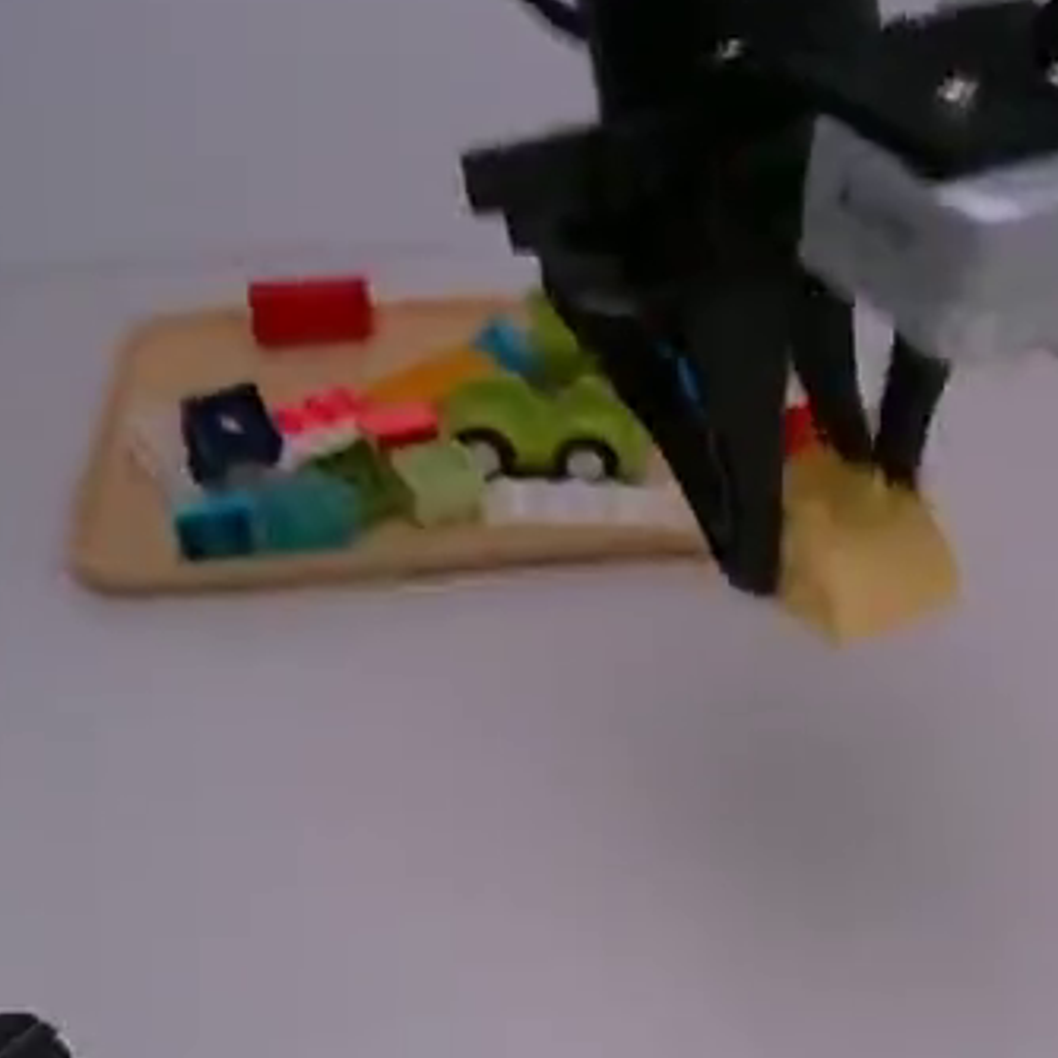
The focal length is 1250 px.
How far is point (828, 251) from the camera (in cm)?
21.0
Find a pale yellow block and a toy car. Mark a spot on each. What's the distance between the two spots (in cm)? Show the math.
Pale yellow block: pixel (866, 571), depth: about 26.5 cm
Toy car: pixel (571, 435), depth: about 56.7 cm
Difference across the image: about 11.2 cm
Depth difference = 56.7 - 26.5 = 30.2 cm
Total distance = sqrt(difference across the image^2 + depth difference^2) = sqrt(11.2^2 + 30.2^2) = 32.2 cm
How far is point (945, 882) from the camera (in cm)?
39.4
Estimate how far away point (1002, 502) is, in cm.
58.8
